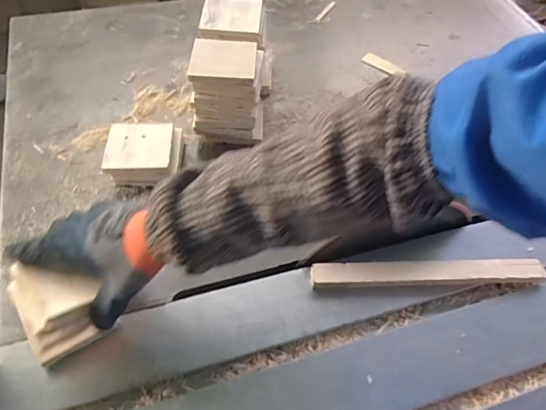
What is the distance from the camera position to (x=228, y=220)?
1.266 ft

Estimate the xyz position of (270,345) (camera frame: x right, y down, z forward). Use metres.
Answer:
(-0.003, 0.161, 0.506)

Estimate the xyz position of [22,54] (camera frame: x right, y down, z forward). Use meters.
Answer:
(-0.436, -0.261, 0.775)

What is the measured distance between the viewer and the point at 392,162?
12.99 inches

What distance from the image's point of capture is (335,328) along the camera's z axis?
1.716ft

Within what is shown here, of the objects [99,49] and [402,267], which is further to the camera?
[99,49]

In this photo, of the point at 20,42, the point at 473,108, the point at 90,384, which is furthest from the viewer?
the point at 20,42

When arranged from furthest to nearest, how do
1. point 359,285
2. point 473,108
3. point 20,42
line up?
point 20,42 → point 359,285 → point 473,108

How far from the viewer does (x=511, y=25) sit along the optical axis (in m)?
0.933

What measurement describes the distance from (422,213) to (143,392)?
34.5 cm

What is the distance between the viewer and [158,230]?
38.9 cm

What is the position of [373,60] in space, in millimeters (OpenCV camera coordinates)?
(189, -271, 828)

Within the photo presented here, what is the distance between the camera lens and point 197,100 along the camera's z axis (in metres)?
0.624

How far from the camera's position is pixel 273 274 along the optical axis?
560mm

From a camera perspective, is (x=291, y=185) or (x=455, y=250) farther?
(x=455, y=250)

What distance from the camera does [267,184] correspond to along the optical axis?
370 mm

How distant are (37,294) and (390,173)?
0.348 metres

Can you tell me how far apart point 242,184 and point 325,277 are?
217 millimetres

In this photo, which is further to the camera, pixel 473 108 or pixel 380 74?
pixel 380 74

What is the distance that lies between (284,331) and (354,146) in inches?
10.37

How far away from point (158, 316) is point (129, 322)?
0.107 feet

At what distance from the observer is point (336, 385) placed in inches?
18.96

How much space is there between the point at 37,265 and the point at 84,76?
425 millimetres
